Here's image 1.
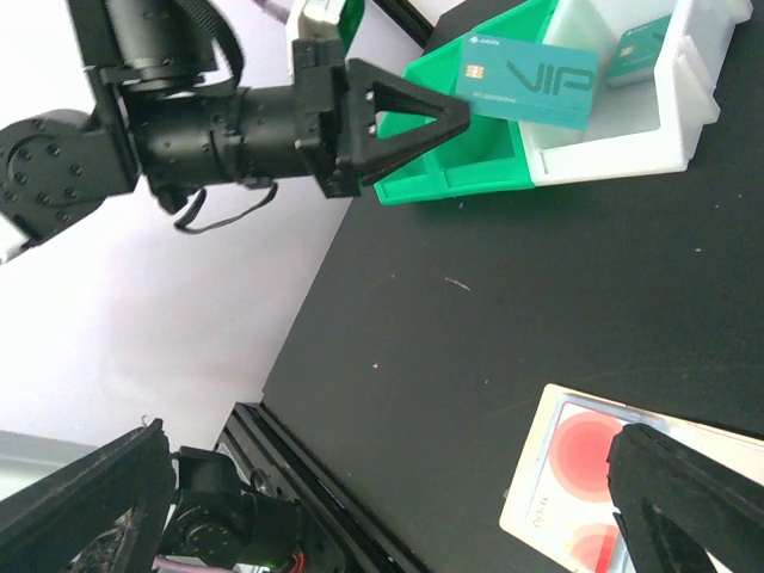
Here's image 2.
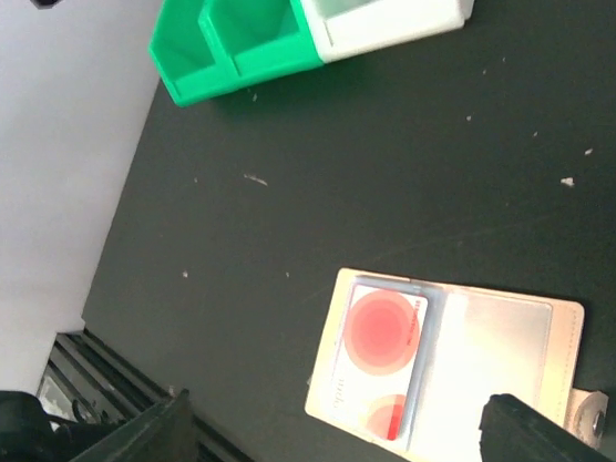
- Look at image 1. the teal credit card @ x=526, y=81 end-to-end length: 8.5 centimetres.
